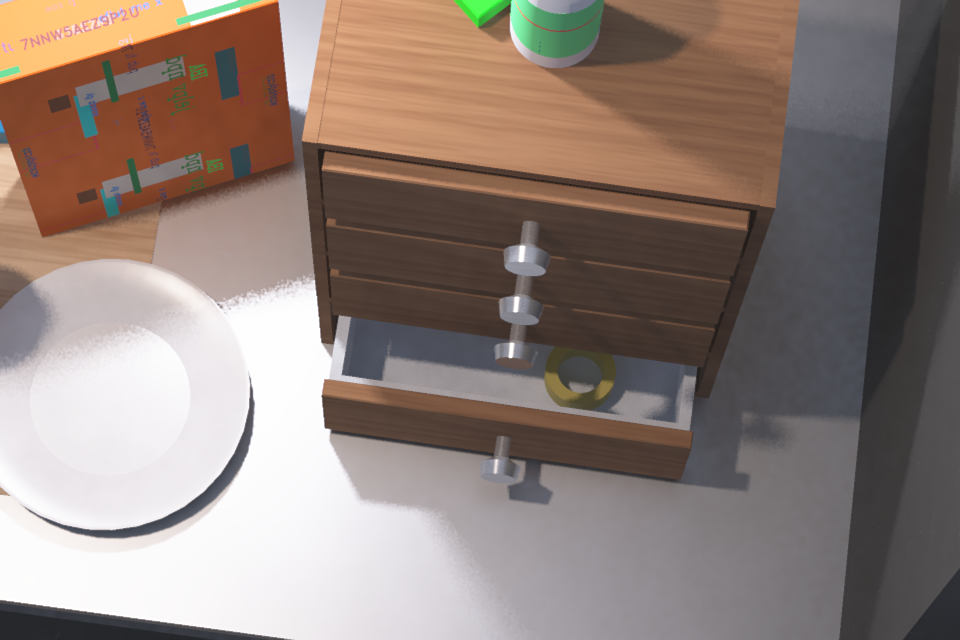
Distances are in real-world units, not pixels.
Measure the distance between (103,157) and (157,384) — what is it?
0.548ft

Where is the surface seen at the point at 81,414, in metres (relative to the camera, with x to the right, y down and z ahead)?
(-0.273, 0.065, 1.972)

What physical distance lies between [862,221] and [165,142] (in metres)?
0.495

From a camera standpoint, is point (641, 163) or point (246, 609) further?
point (246, 609)

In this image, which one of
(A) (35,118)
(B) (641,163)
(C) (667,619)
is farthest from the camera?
(C) (667,619)

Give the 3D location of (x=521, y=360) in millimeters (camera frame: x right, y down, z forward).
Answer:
(26, 26, 1839)

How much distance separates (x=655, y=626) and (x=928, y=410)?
349 mm

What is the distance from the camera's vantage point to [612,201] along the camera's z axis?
1643mm

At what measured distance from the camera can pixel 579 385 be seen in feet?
6.496

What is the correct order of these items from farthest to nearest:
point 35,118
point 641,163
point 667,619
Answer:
1. point 667,619
2. point 35,118
3. point 641,163

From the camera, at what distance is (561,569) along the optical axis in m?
1.951

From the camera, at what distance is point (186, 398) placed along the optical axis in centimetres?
197.7

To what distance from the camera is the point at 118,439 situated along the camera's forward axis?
1967 mm

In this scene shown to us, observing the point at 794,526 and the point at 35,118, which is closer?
the point at 35,118

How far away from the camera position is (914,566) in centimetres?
163.3

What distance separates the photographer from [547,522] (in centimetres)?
196.1

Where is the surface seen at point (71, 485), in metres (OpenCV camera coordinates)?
(-0.276, 0.112, 1.951)

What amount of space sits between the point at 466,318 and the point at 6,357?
1.101 feet

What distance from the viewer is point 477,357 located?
198.4 cm

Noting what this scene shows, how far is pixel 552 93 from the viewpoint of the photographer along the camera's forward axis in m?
1.651

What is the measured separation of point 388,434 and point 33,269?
27.8 cm

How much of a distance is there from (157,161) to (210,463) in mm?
208
